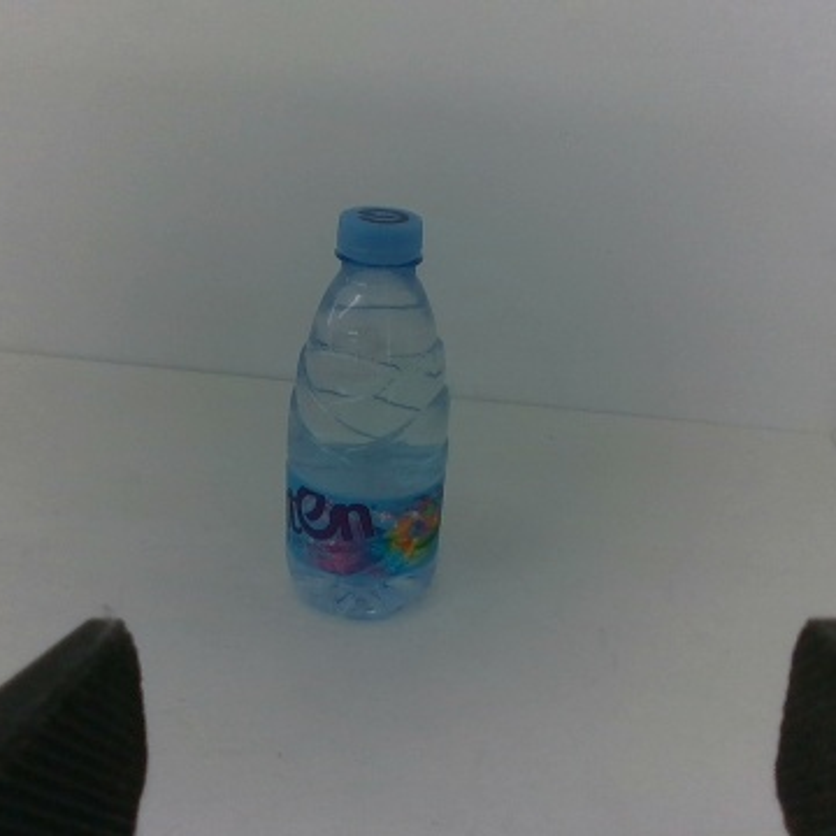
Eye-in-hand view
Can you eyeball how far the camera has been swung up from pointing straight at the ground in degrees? 65
